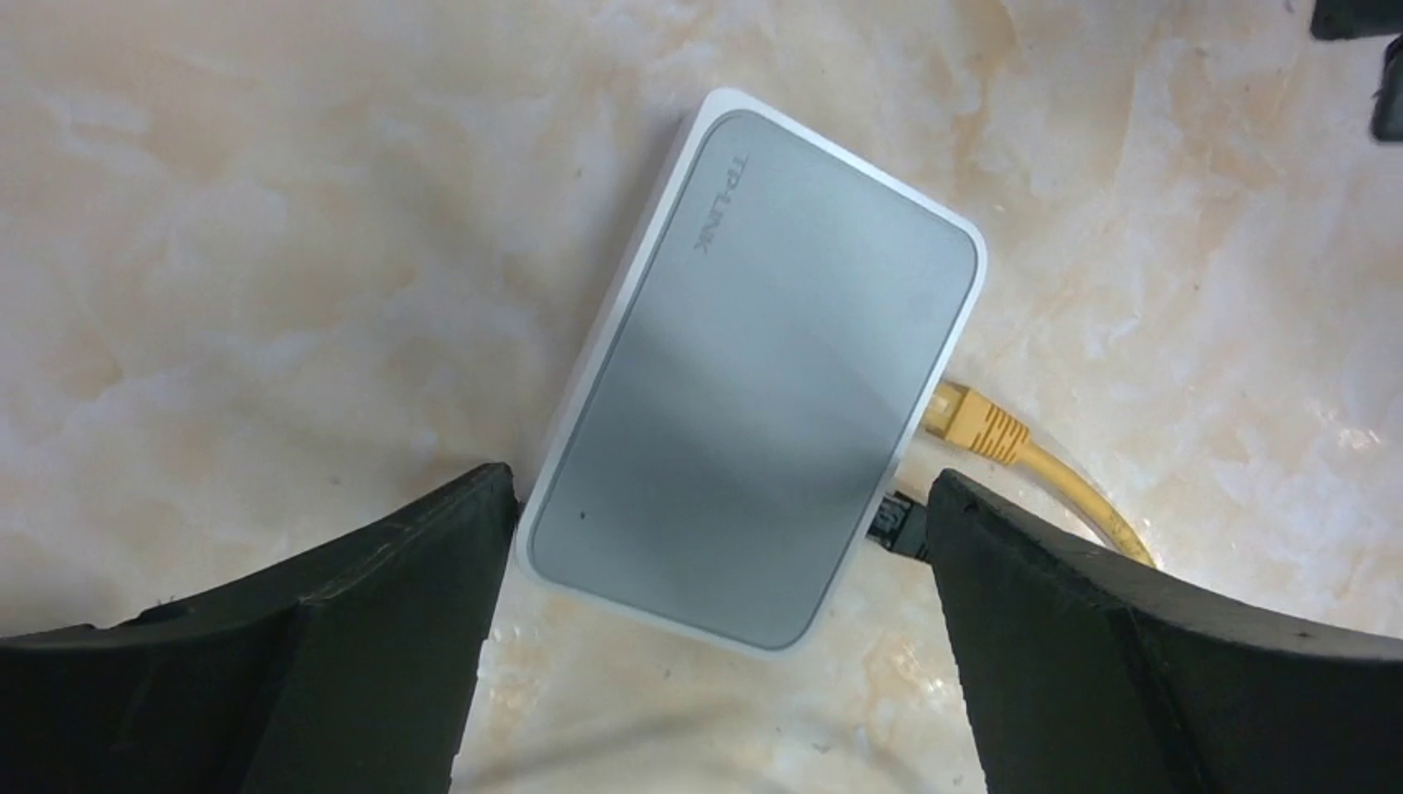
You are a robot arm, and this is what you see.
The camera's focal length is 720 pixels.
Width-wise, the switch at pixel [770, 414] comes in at 7.0 centimetres.
